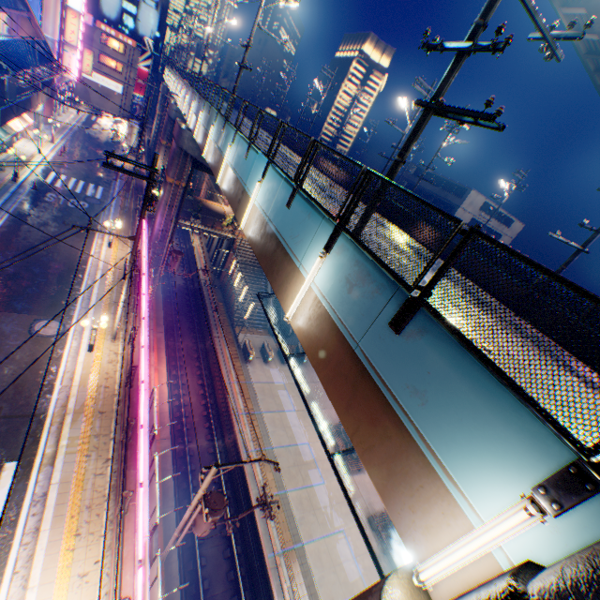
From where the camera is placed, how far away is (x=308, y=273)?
691 centimetres

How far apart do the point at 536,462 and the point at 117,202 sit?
114 ft

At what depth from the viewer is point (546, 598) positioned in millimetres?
2389

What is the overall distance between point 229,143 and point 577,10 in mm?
19654

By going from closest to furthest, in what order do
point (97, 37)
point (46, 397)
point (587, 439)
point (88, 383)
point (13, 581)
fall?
point (587, 439) < point (13, 581) < point (46, 397) < point (88, 383) < point (97, 37)

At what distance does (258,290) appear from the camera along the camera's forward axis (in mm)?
34469

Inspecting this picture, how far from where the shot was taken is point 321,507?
20078 millimetres

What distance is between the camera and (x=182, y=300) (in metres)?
33.2

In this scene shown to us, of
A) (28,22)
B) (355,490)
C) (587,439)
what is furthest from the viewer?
(28,22)

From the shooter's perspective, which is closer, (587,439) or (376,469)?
(376,469)

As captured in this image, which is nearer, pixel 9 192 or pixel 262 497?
pixel 262 497

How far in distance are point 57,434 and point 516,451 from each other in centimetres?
1482

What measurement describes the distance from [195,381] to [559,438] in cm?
2569

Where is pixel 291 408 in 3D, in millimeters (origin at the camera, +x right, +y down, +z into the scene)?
(-770, 9367, 25953)

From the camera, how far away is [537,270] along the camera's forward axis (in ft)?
10.3

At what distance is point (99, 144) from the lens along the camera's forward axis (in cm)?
4050

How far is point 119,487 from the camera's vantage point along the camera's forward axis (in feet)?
32.9

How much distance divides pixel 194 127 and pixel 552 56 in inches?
899

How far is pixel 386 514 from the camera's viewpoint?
21.2m

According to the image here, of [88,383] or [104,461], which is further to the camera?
[88,383]

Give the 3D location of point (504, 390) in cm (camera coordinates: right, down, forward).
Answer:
(228, 101, 334)

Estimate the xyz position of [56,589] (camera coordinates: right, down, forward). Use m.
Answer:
(-6.84, 8.13, 8.43)

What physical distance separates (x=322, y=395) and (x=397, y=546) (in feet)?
40.9
